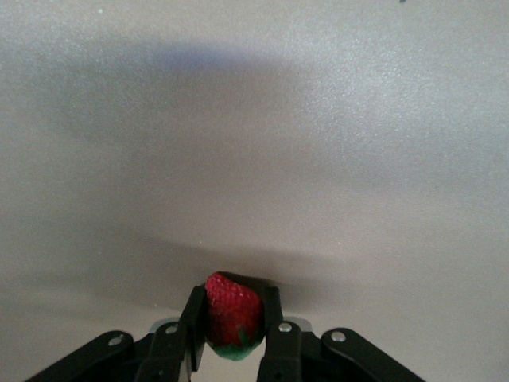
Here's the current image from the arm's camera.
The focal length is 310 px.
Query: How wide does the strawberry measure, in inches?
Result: 0.9
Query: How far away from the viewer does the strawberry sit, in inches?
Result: 5.3
